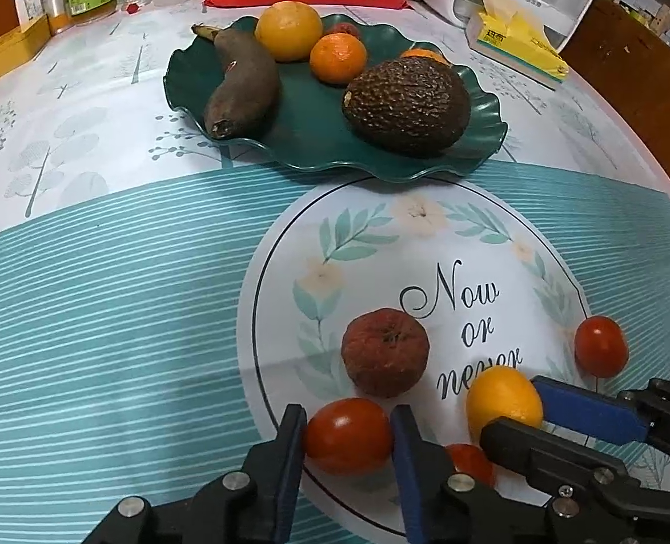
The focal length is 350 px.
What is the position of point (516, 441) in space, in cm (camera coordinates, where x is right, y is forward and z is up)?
(6.2, 9.7, -5.5)

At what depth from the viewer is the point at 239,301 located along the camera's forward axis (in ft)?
0.470

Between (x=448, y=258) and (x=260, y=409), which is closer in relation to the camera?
(x=260, y=409)

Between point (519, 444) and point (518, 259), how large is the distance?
121mm

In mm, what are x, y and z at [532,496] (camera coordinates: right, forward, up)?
(92, 118, -99)

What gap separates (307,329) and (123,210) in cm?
11.5

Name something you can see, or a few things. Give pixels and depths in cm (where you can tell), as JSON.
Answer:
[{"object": "small yellow-orange citrus", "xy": [498, 397], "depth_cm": 11.8}, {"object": "yellow tissue box", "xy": [516, 40]}, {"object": "wrinkled red-brown fruit", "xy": [384, 352], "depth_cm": 11.5}, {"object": "green wavy plate", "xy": [481, 134], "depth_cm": 21.4}, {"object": "smaller tomato", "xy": [468, 463], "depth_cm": 10.4}, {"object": "red tomato", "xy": [347, 445], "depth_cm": 9.9}]

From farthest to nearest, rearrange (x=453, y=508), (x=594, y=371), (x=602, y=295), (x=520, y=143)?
(x=520, y=143), (x=602, y=295), (x=594, y=371), (x=453, y=508)

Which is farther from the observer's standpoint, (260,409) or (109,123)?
(109,123)

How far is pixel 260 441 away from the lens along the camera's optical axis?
0.116m

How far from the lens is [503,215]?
0.669 ft

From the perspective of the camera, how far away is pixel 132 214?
6.20 inches

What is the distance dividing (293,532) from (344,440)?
4.4 centimetres

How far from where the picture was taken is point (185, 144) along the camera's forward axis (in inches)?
7.41

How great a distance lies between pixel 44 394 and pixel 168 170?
0.430 ft

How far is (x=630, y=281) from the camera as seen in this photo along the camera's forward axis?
0.210 m

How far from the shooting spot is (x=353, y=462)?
99 mm

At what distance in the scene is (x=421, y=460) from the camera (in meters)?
0.081
